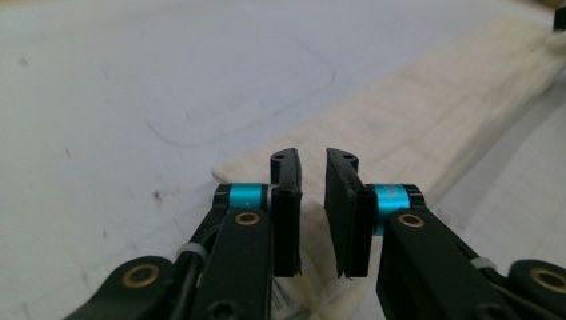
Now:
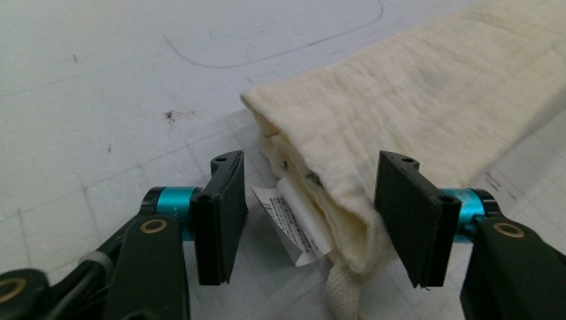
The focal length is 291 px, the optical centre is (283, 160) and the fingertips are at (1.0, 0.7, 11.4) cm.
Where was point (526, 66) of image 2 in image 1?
[446, 115]
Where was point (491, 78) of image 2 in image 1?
[420, 124]
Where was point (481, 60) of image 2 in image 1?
[411, 111]
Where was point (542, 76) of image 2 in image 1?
[459, 123]
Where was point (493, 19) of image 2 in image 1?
[417, 79]
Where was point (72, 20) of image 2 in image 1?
[64, 118]
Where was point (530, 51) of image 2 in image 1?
[448, 103]
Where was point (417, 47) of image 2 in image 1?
[359, 105]
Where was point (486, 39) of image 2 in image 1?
[413, 95]
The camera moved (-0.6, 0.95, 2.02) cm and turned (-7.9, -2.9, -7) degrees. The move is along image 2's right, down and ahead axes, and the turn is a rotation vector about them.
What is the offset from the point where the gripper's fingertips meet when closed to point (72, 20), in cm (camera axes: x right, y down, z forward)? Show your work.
Same point in image 1: (64, 118)
Lens distortion: small
Without the rotation = (64, 118) rotated by (7.9, 2.9, 7) degrees = (88, 52)
Shift in y = 52 - 20 = 32 px
Pixels from centre = 52 - 160 = -108 px
Depth = (focal length · move down - pixels from centre · move ahead) / shift = (291 · 0.95 - (-108) · 2.02) / 32 = (276.45 - (-218.16)) / 32 = 494.61 / 32 = 15.5 cm
Right of the camera ≈ -11.4 cm
Down from the camera ≈ -7.5 cm
From the fingertips = (right, down, depth) - fingertips = (-11.4, -7.5, 15.5) - (1.0, 0.7, 11.4) = (-12.4, -8.2, 4.1) cm
Between the fingers? no
